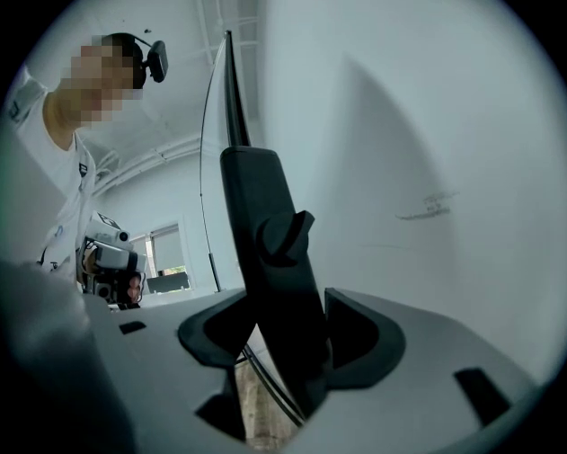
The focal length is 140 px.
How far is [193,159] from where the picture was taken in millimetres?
1807

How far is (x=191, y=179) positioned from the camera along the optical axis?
1.769m

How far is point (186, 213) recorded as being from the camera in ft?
5.596

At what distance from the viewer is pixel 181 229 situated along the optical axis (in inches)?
65.93

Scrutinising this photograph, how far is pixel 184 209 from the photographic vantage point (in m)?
1.710

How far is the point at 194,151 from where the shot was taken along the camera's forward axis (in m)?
1.656

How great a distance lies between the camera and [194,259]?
1.648m

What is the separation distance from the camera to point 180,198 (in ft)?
5.646

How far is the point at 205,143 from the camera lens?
68.44 inches
